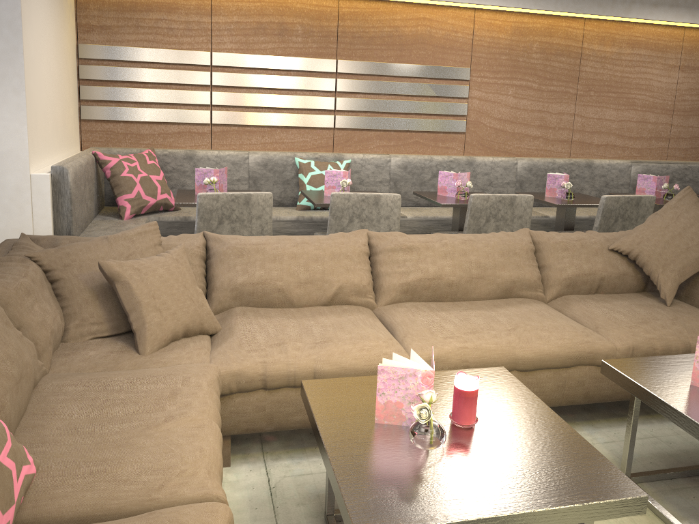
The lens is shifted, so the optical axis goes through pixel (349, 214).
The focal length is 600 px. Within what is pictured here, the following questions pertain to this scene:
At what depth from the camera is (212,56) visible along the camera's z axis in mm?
4238

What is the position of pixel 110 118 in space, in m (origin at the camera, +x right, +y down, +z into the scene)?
(-1.65, -0.66, 4.15)

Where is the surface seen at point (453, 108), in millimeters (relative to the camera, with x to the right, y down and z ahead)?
(816, -835, 4733)

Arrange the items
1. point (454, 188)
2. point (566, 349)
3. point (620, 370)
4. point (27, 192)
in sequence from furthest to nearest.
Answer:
1. point (454, 188)
2. point (27, 192)
3. point (566, 349)
4. point (620, 370)

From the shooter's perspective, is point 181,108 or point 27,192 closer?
point 27,192

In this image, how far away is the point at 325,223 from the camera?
13.4ft

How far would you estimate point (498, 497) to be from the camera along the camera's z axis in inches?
50.4

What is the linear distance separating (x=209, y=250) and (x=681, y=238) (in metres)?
2.05

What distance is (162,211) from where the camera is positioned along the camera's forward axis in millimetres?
4018

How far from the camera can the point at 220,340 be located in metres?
2.13

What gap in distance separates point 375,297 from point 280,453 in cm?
74

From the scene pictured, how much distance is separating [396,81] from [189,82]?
60.1 inches

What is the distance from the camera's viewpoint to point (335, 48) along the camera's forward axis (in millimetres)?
4447

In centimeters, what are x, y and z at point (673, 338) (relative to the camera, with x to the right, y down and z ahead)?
(126, 48, 235)

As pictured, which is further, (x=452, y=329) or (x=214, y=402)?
(x=452, y=329)

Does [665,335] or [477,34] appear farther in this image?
[477,34]

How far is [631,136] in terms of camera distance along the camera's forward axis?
17.0ft

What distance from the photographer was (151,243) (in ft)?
7.36

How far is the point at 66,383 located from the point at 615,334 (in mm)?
1926

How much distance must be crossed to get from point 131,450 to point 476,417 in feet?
2.82

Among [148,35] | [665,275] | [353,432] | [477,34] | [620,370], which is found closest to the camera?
[353,432]

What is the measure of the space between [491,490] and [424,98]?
3.71 m

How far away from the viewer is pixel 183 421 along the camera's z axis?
1555 mm
